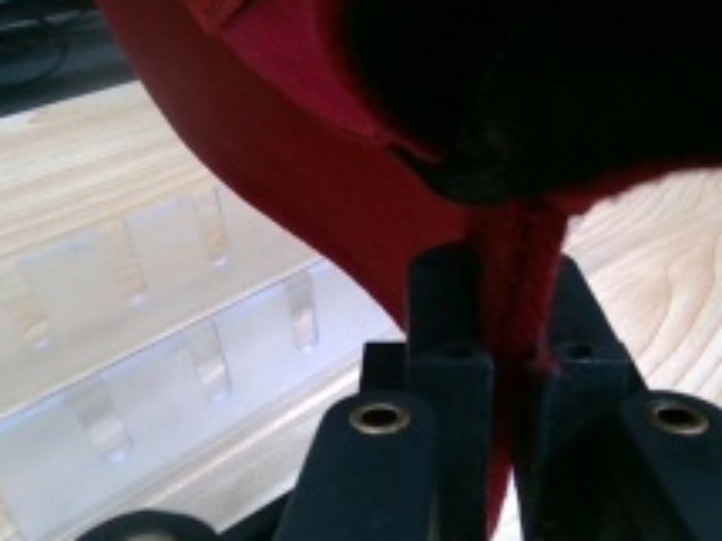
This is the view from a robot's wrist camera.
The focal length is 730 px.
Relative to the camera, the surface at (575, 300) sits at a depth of 9 cm.
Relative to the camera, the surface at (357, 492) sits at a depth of 6 cm.
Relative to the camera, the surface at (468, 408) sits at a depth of 8 cm.
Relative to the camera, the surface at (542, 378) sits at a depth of 8 cm.
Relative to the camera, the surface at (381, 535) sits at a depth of 6 cm.
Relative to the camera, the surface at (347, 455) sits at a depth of 7 cm.
